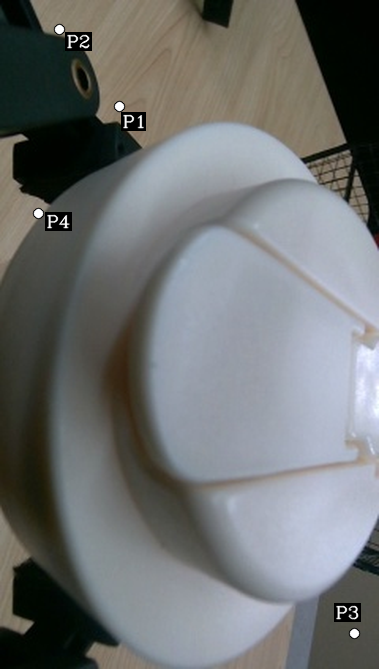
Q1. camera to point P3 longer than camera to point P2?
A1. yes

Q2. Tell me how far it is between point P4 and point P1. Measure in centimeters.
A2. 10.4 cm

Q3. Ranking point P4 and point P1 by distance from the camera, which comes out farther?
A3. point P1

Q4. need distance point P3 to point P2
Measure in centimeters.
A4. 187.5 cm

